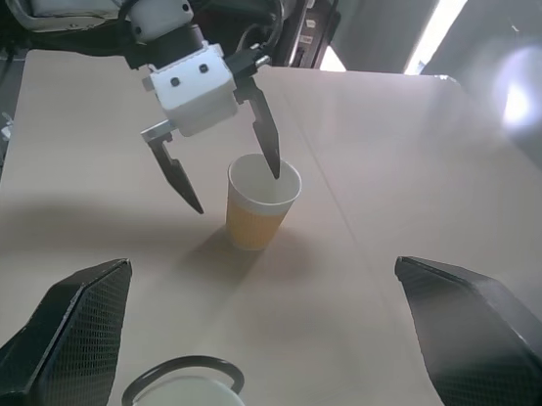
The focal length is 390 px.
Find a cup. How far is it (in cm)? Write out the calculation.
Location: (247, 229)
Opposite edges: (228, 200), (291, 203)
Span in the image = √((291 - 228)² + (203 - 200)²) = 63 px
True span ≈ 6.1 cm
Depth = focal length × true span / span in the image = 390 × 6.1 / 63 = 37.8 cm
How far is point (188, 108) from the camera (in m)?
0.241
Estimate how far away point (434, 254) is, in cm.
44.9
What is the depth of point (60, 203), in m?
0.413
